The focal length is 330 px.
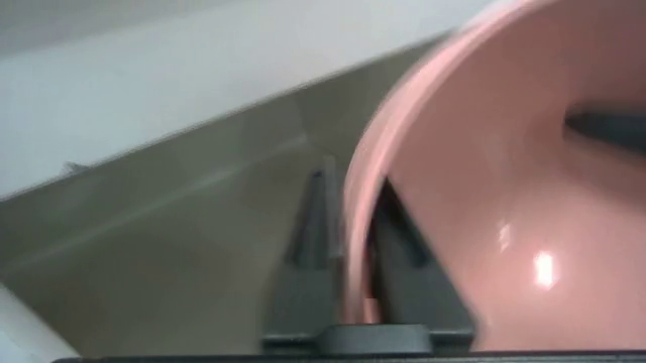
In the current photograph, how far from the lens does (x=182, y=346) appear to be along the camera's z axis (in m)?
0.365

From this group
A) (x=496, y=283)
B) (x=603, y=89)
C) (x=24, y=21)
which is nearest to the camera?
(x=24, y=21)

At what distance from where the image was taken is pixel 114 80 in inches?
4.52

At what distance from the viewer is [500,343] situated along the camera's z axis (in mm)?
138

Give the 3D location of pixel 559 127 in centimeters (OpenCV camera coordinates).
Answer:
(9.7, -2.3, 13.3)

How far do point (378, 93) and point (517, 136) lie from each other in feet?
1.208

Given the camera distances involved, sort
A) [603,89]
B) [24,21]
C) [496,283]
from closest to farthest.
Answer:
1. [24,21]
2. [603,89]
3. [496,283]

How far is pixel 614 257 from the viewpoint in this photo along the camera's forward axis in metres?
0.138

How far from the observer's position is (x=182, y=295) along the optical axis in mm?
425

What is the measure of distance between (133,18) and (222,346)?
0.343 m

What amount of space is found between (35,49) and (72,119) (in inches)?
0.93

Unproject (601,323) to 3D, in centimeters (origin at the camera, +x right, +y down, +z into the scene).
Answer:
(11.7, 5.8, 13.6)

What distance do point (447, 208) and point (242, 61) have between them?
0.106 m

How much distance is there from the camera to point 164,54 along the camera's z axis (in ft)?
0.392

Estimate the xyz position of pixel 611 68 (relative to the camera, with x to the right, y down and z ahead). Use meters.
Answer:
(0.101, -0.041, 0.113)

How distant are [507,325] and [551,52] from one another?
0.110 meters

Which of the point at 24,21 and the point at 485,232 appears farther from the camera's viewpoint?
the point at 485,232

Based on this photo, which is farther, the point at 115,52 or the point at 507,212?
the point at 507,212

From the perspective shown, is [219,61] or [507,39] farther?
[219,61]

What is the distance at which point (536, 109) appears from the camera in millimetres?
130

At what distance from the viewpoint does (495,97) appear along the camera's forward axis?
124mm

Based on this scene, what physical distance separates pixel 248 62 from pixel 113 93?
0.052 m

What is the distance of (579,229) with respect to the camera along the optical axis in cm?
14.4
